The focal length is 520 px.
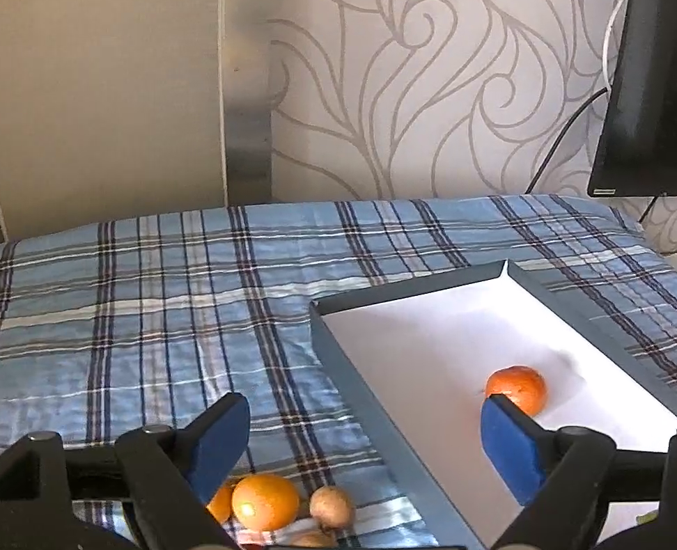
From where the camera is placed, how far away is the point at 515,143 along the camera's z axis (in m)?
0.71

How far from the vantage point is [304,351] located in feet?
1.21

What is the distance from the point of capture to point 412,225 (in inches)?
20.57

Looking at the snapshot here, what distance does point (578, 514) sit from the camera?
0.213 ft

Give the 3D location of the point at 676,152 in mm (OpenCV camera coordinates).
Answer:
(536, -199, 689)

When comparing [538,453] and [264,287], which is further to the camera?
[264,287]

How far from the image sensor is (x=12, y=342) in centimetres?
35.5

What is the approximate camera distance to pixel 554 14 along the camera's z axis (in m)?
0.61

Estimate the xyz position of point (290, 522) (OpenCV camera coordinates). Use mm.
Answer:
(-26, 126, 245)

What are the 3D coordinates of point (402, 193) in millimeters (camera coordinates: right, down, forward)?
(88, -113, 715)

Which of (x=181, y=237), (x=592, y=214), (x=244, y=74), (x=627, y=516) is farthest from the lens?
(x=592, y=214)

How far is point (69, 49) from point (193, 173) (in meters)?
0.20

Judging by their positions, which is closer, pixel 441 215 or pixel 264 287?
pixel 264 287

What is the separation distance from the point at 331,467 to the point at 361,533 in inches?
1.82

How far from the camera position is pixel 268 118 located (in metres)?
0.55

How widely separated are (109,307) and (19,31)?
0.32m

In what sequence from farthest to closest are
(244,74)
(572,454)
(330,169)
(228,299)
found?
(330,169)
(244,74)
(228,299)
(572,454)

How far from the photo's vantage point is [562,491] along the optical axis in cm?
7.3

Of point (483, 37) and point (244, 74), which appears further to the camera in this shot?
point (483, 37)

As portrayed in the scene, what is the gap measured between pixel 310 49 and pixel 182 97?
164 millimetres

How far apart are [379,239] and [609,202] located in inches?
20.92

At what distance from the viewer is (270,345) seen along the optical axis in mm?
371

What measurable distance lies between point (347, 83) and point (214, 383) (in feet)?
1.39
